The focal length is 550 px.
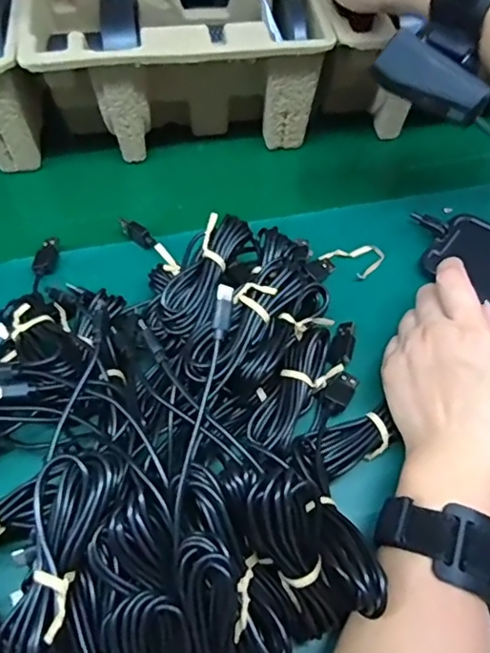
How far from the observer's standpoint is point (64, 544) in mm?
248

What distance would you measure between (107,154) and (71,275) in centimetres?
13.0

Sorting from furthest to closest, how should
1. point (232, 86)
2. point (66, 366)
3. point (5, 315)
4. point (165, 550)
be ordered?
point (232, 86) → point (5, 315) → point (66, 366) → point (165, 550)

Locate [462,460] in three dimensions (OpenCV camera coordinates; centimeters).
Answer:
(10.9, 6.6, 27.4)

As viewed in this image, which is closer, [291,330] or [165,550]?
[165,550]

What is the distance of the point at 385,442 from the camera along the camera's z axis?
327 millimetres

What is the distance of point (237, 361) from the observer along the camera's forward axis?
1.024 ft

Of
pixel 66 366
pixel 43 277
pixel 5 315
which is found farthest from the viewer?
pixel 43 277

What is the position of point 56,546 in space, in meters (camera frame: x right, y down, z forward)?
(-0.081, 0.094, 0.245)

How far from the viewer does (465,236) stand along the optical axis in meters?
0.42

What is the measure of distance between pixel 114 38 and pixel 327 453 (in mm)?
329

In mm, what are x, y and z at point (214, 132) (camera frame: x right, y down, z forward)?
(-27, -174, 480)

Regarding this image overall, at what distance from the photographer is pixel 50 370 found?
30.5 cm

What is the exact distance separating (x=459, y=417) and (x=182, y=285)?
17.2cm

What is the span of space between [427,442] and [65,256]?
277mm

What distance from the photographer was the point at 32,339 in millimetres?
328

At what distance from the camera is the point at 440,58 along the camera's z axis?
316mm

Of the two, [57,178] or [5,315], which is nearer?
[5,315]

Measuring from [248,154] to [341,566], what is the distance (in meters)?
0.35

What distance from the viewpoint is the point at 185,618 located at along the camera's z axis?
23.8 centimetres

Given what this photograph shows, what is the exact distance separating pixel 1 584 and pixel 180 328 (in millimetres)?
167

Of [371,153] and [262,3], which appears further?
[371,153]

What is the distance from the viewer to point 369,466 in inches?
13.10
